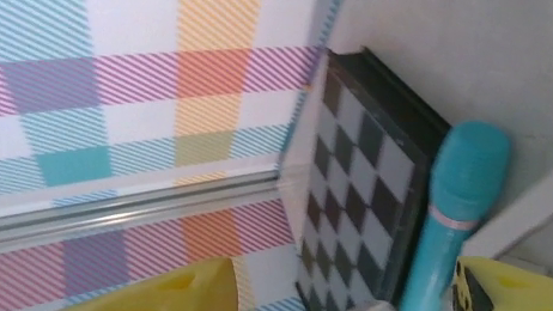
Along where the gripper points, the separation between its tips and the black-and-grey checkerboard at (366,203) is 27.1 centimeters.
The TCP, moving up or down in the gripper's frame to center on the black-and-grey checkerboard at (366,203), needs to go 19.3 centimeters down.
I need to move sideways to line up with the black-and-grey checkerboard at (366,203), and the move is 2.5 centimeters right.
